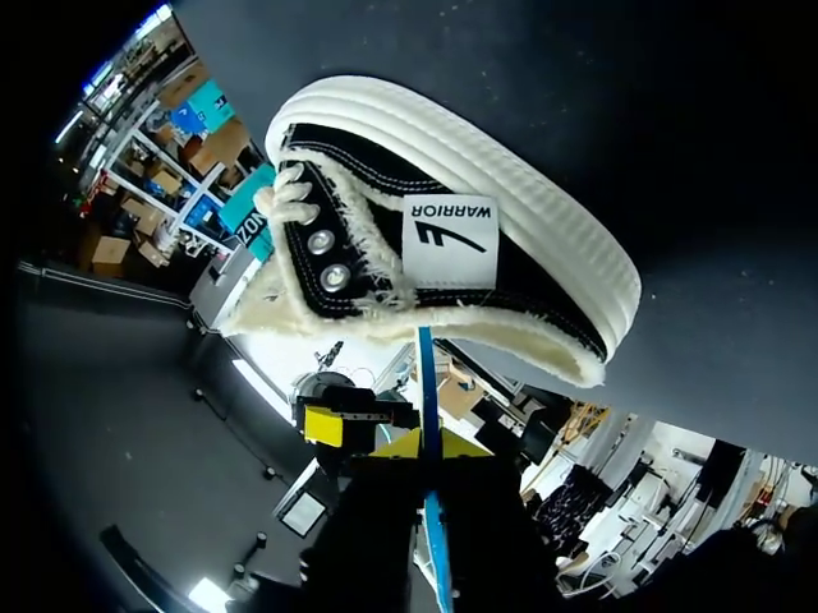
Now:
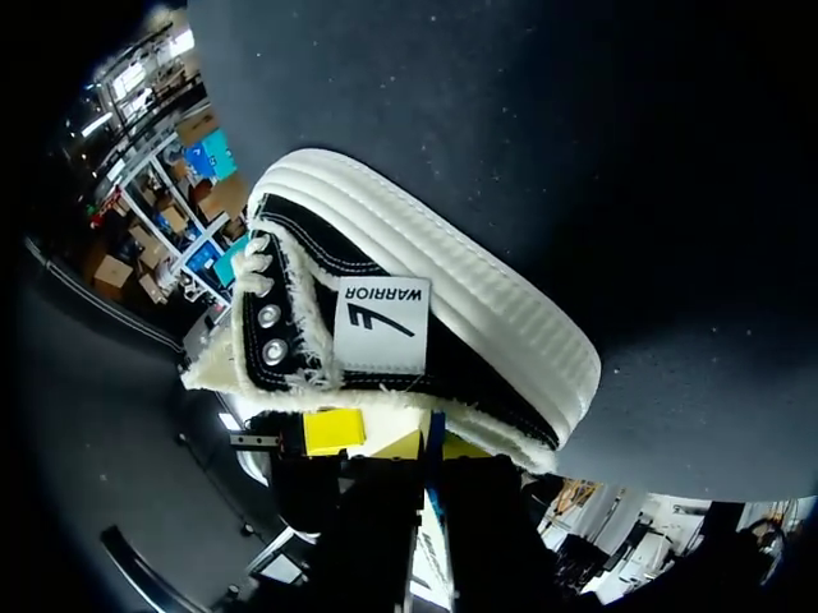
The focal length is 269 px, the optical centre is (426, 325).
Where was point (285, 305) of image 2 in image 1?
[339, 229]
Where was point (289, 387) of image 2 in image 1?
[360, 311]
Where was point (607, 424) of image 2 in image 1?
[637, 347]
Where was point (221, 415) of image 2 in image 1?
[235, 362]
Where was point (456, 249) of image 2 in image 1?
[515, 170]
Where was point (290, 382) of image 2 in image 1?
[360, 306]
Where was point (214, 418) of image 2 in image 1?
[227, 366]
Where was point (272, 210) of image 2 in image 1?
[304, 138]
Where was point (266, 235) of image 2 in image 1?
[299, 164]
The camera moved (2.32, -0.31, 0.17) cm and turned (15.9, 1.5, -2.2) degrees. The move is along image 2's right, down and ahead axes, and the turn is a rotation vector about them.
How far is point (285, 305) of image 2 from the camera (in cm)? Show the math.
In image 1: (339, 229)
Lens distortion: too large to triangulate
Estimated depth ≈ 10.2 cm
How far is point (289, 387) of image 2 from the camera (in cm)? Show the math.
In image 1: (360, 311)
Lens distortion: too large to triangulate
Estimated depth ≈ 8.3 cm
